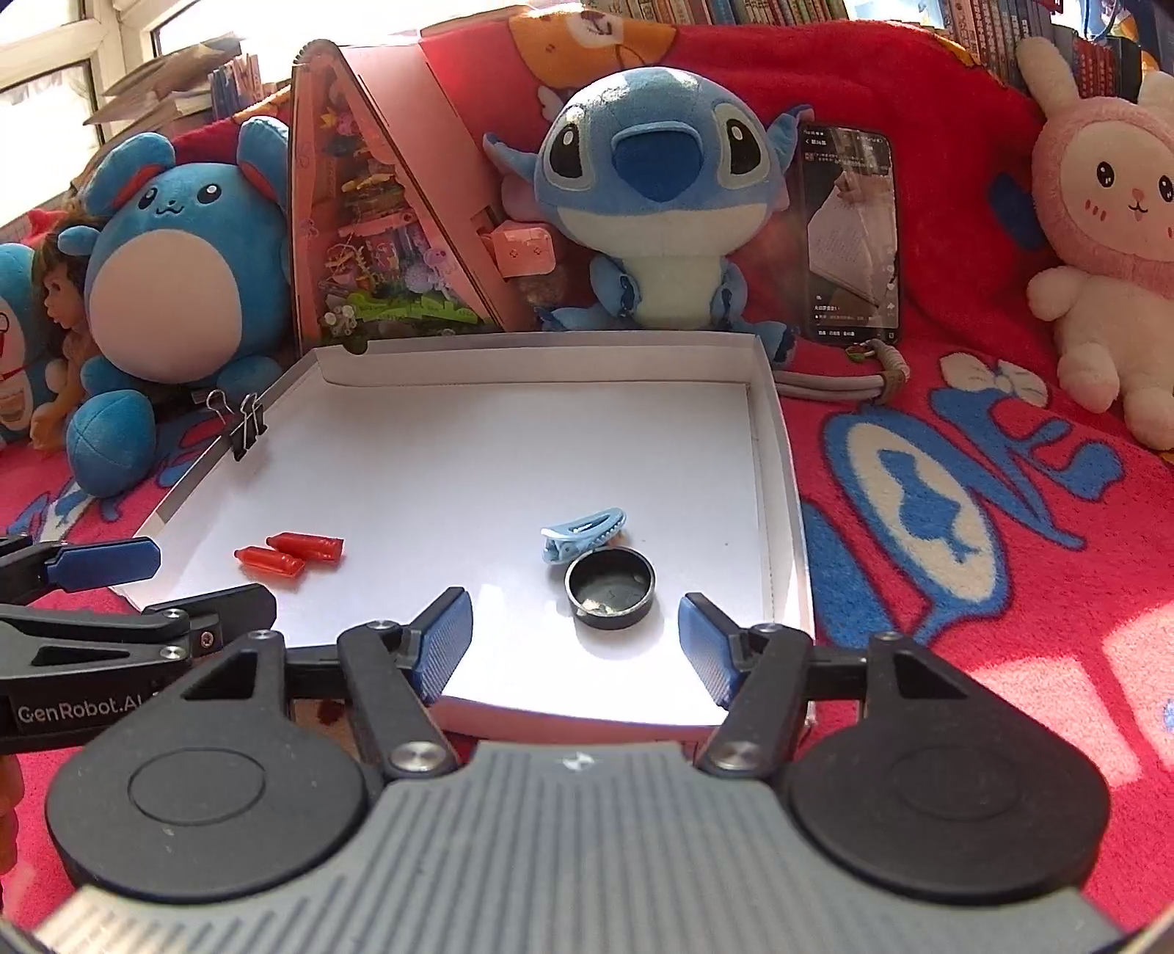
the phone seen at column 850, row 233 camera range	32.8 cm
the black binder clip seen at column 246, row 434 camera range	28.8 cm
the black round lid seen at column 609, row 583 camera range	20.9 cm
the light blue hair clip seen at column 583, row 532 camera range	22.0 cm
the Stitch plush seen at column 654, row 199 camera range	26.3 cm
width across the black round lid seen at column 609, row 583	3.4 cm
